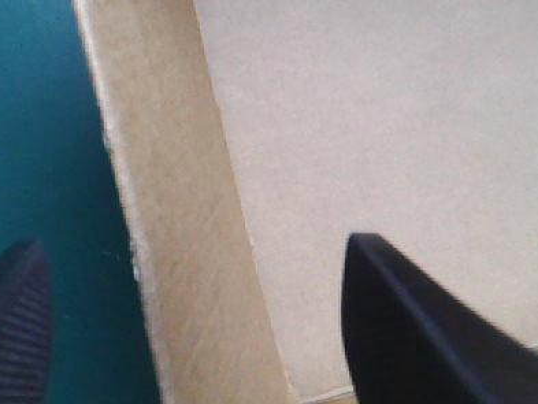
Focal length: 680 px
Q: teleop check: sideways distance from claw to the box located at (356, 22)? Roughly is fine.
A: right 6 centimeters
Q: The box located at (356, 22): still ahead of the fingertips after they advance 6.3 centimeters in the direction they face? Reply YES or NO.
A: YES
